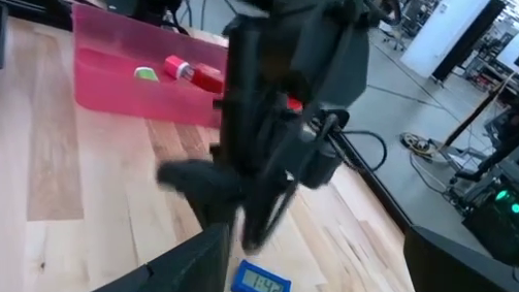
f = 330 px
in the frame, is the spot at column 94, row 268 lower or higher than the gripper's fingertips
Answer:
lower
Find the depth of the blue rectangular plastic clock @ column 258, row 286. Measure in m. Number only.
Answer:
0.356
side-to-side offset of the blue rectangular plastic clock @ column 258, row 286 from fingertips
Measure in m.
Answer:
0.041 left
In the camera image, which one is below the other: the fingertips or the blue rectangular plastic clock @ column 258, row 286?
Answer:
the blue rectangular plastic clock @ column 258, row 286
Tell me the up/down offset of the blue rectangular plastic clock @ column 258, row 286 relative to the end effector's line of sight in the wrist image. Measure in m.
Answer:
0.174 down
